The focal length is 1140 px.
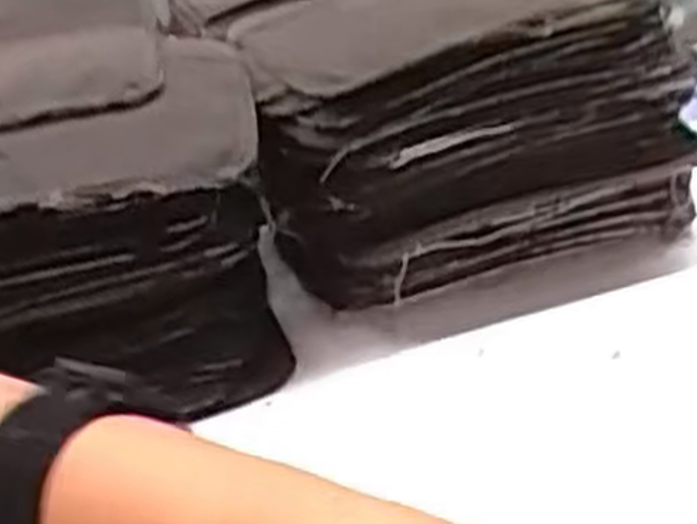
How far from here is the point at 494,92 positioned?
51.9 centimetres

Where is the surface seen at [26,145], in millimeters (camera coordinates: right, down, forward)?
(-125, -45, 459)

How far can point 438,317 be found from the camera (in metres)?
0.537

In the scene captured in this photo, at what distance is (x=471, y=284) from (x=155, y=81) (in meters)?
0.176

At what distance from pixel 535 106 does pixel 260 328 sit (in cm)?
16.5

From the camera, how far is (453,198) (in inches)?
20.57

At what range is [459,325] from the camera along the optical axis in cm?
53.4

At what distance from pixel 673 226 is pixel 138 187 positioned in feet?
0.901

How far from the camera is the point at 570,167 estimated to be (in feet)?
1.773

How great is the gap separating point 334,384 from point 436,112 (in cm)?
13.1

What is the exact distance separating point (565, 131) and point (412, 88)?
3.32 inches

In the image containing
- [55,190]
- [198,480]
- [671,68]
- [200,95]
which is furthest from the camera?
[671,68]

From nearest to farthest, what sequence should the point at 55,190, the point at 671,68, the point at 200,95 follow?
the point at 55,190 → the point at 200,95 → the point at 671,68

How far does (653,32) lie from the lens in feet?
1.806

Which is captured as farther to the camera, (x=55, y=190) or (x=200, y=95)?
(x=200, y=95)

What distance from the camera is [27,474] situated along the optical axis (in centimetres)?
25.2

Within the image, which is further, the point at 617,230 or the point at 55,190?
the point at 617,230

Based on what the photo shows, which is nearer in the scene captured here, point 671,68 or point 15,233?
point 15,233

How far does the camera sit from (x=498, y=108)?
0.528m

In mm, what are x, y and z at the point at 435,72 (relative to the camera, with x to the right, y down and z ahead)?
(38, -82, 497)

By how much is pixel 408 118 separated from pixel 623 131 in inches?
4.62

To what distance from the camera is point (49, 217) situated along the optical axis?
470mm

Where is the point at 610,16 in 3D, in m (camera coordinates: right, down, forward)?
(0.121, -0.113, 0.523)
